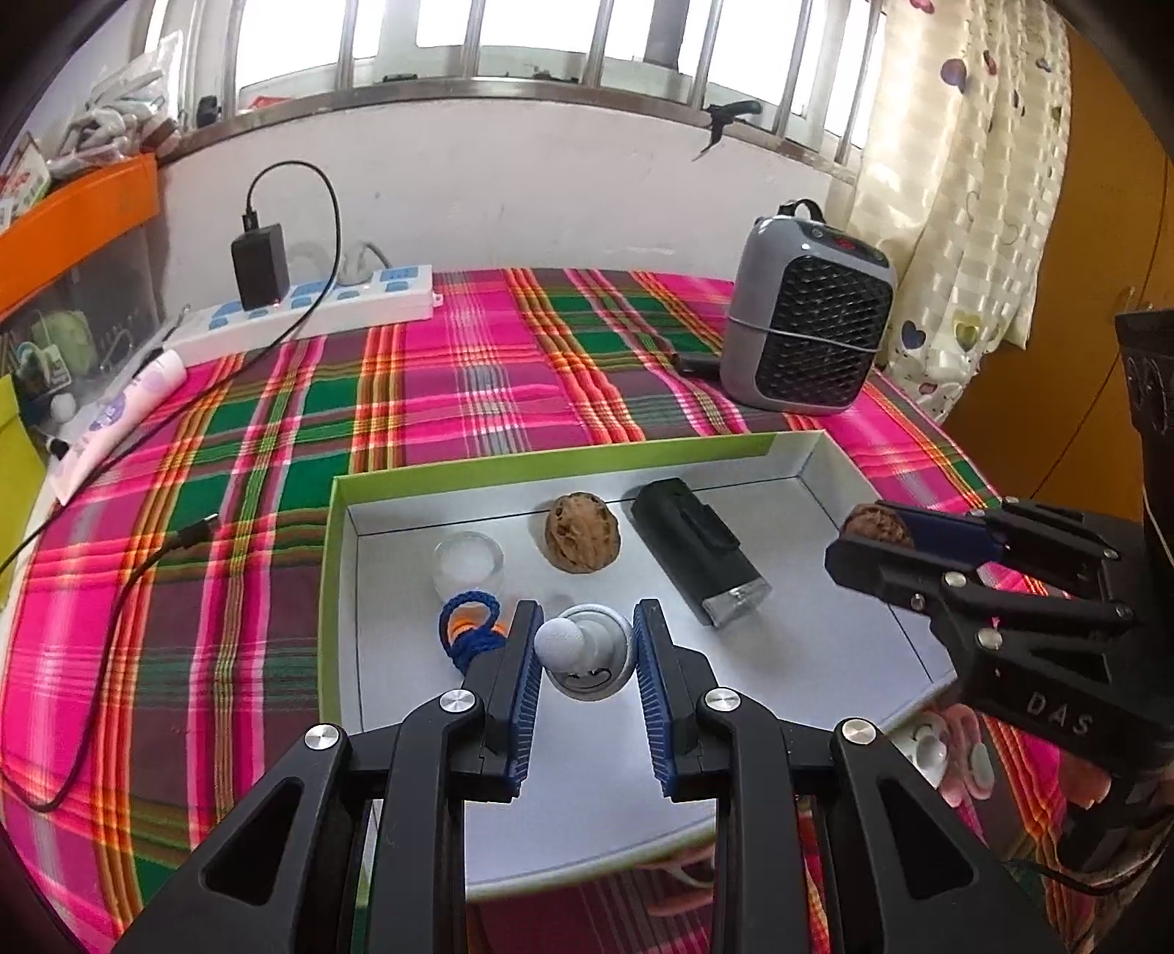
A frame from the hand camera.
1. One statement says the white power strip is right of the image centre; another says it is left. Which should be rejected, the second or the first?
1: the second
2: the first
2
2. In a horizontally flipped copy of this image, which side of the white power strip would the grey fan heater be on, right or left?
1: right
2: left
2
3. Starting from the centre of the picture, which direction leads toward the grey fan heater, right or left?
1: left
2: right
2
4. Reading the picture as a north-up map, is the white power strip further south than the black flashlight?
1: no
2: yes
1
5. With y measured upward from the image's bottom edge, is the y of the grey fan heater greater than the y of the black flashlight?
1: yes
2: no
1
